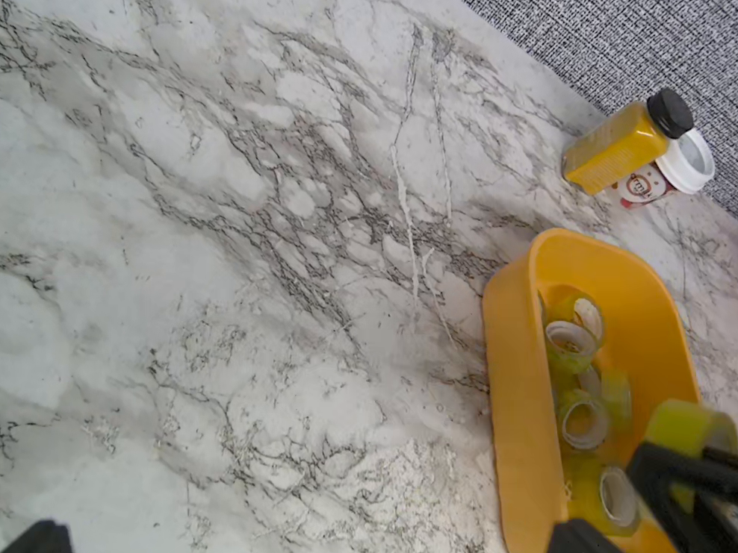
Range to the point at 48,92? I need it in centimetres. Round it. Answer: Around 28 centimetres.
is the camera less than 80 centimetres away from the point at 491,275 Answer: Yes
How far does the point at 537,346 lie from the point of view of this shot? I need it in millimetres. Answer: The point at 537,346 sits about 332 millimetres away.
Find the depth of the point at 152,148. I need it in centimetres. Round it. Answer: 30 centimetres.
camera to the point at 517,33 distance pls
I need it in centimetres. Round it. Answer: 59 centimetres, roughly.
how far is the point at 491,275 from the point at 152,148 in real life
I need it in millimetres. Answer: About 279 millimetres.
